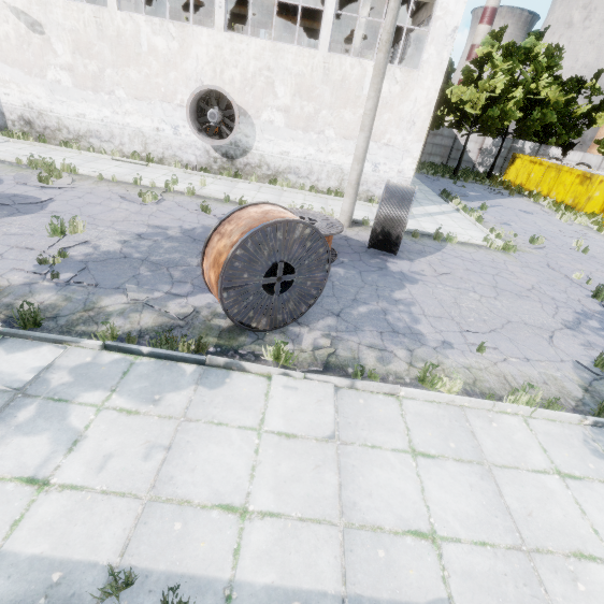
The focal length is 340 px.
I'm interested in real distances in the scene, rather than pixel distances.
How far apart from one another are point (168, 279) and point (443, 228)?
1169cm

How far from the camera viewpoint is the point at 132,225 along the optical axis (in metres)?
9.40

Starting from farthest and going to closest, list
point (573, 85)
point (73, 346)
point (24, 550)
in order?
point (573, 85) → point (73, 346) → point (24, 550)

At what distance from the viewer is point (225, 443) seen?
13.6 feet

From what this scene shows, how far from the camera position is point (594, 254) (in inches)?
587

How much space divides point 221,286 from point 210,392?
1.55 m

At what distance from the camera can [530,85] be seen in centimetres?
2840

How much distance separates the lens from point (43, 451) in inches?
147

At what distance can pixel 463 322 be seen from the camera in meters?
7.68

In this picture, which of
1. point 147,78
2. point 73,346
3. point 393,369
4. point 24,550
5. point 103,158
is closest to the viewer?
point 24,550

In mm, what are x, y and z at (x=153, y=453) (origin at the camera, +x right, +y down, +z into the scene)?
(-1681, 1706, 3906)

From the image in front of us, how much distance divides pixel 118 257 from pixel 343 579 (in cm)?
731

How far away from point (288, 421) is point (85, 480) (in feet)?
7.51

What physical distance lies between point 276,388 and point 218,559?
217 cm

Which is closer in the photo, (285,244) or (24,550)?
(24,550)

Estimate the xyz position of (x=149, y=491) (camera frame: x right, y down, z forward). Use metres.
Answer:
(-1.56, 1.94, 3.54)

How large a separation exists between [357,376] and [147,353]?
3.24 meters

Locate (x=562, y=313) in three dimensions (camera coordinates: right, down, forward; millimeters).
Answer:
(6871, 294, 8996)

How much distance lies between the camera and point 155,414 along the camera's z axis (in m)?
4.35

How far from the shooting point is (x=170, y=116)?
15.0 m

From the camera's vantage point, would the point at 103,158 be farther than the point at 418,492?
Yes

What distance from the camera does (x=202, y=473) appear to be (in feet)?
12.4
